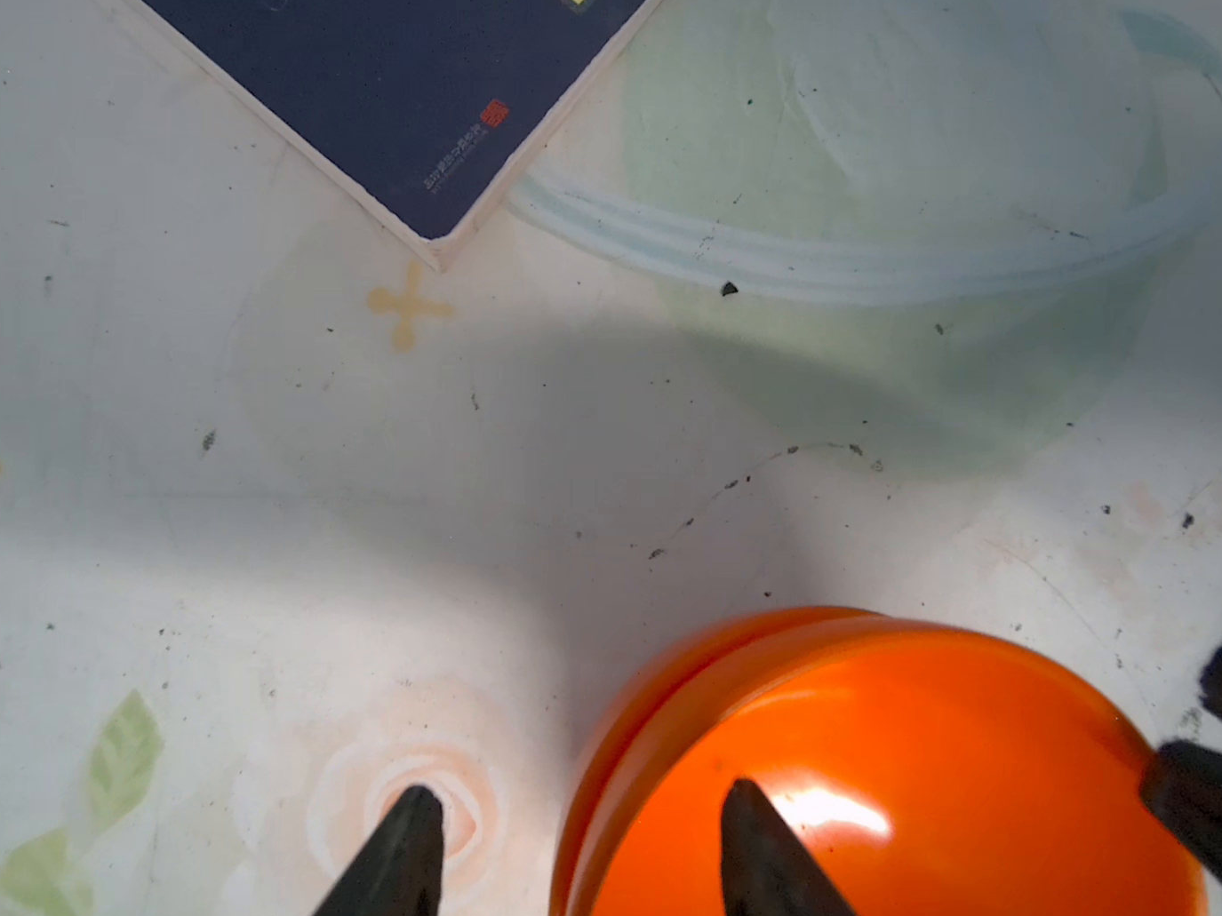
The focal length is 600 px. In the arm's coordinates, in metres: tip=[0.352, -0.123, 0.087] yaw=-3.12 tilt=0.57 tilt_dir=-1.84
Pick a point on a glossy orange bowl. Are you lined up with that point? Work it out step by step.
Glossy orange bowl: pixel (938, 757)
Where the gripper would land: (534, 659)
Offset right in the picture ≈ 0.085 m
Offset up in the picture ≈ -0.012 m
Picture right, in the arm's axes = (cos(yaw), sin(yaw)) = (cos(-3.12), sin(-3.12)) = (-1.000, -0.022)
Picture up, in the arm's axes = (-sin(yaw), cos(yaw)) = (0.022, -1.000)
Move = offset right × picture right + offset up × picture up = 0.085 × (-1.000, -0.022) + (-0.012) × (0.022, -1.000) = (-0.085, 0.010) m
Goal = tip + move = (0.352, -0.123) + (-0.085, 0.010) = (0.267, -0.113) m
Distance to move = √((-0.085)² + 0.010²) = 0.086 m
Lined up (within 0.02 m)? 0.086 ≥ 0.02, so no
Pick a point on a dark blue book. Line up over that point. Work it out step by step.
Dark blue book: pixel (411, 17)
Where the gripper would land: (534, 659)
Offset right in the picture ≈ -0.035 m
Offset up in the picture ≈ 0.162 m
Picture right, in the arm's axes = (cos(yaw), sin(yaw)) = (cos(-3.12), sin(-3.12)) = (-1.000, -0.022)
Picture up, in the arm's axes = (-sin(yaw), cos(yaw)) = (0.022, -1.000)
Move = offset right × picture right + offset up × picture up = -0.035 × (-1.000, -0.022) + 0.162 × (0.022, -1.000) = (0.039, -0.161) m
Goal = tip + move = (0.352, -0.123) + (0.039, -0.161) = (0.391, -0.284) m
Distance to move = √(0.039² + (-0.161)²) = 0.166 m
Already lined up (within 0.02 m)? 0.166 ≥ 0.02, so no
